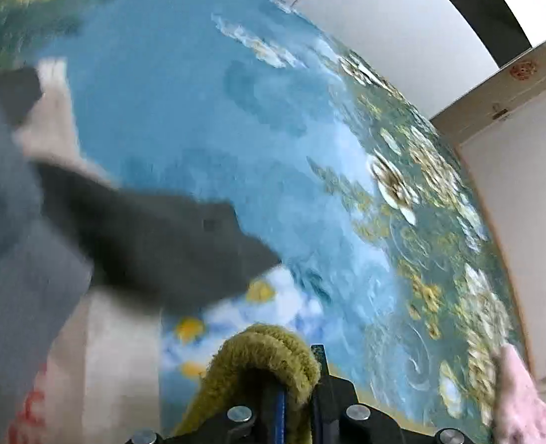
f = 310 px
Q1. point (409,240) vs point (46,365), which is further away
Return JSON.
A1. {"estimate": "point (409,240)"}

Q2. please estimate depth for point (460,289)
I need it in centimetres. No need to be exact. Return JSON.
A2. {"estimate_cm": 53}

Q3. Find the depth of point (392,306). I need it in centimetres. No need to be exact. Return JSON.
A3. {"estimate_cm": 37}

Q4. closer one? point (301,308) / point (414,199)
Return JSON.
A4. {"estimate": "point (301,308)"}

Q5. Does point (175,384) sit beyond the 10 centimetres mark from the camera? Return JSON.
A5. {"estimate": true}

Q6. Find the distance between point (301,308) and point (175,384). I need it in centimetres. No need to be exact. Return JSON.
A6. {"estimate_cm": 14}

